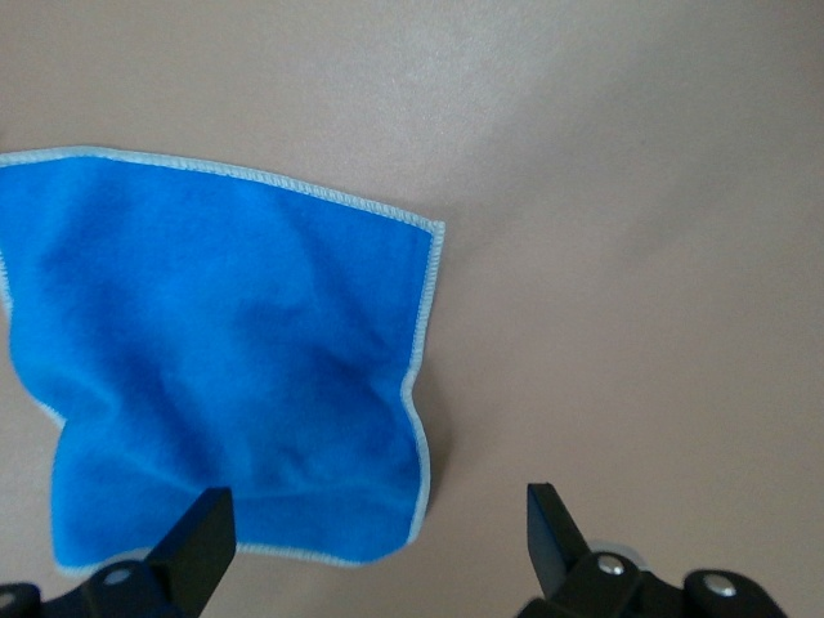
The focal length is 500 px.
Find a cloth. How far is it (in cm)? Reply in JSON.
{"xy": [219, 374], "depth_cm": 25.3}
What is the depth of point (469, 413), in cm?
28.1
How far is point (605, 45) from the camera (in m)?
0.245
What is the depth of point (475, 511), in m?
0.295
